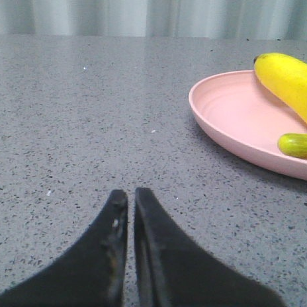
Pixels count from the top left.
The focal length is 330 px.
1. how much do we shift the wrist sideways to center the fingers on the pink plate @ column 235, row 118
0.109 m to the right
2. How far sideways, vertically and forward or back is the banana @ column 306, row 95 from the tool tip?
0.161 m to the right, then 0.001 m up, then 0.190 m forward
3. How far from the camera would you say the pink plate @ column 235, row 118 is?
About 0.328 m
